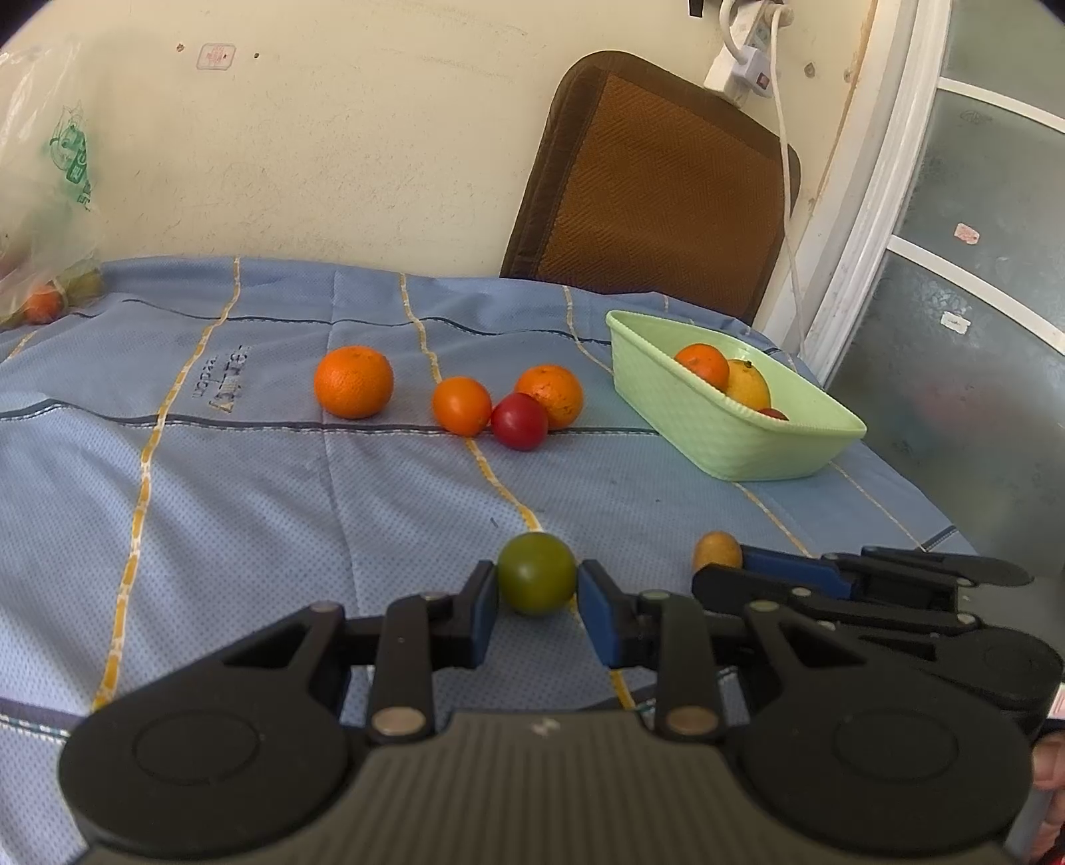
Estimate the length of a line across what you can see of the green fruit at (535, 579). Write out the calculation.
True size: about 2.7 cm
Endpoints: (532, 617), (539, 531)
Size in pixels = sqrt((539 - 532)^2 + (617 - 531)^2) = 86 px
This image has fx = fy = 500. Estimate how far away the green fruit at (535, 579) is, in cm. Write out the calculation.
Distance from the camera = focal length * true size / size in pixels = 500 * 2.7 / 86 = 15.7 cm
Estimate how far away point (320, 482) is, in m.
0.19
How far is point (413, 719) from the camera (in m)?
0.06
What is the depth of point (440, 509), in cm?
19.6
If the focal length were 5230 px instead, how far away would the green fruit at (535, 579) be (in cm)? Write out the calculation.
Distance from the camera = focal length * true size / size in pixels = 5230 * 2.7 / 86 = 164.2 cm
